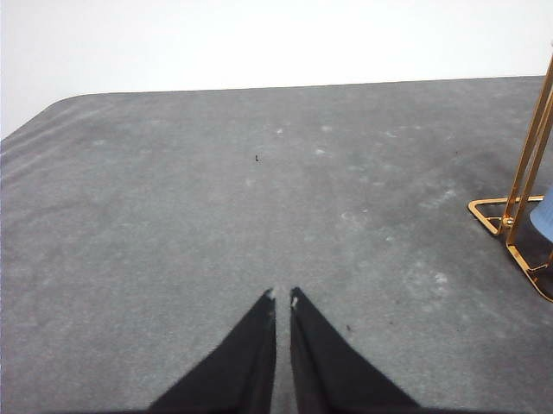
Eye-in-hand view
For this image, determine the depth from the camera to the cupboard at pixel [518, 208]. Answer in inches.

11.7 inches

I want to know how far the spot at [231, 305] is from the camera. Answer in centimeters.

27.6 centimeters

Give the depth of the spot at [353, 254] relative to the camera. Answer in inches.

12.5 inches

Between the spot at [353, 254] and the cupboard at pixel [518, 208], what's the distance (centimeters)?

12.7 centimeters

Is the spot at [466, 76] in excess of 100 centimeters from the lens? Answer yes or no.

no

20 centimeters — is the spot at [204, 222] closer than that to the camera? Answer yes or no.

no

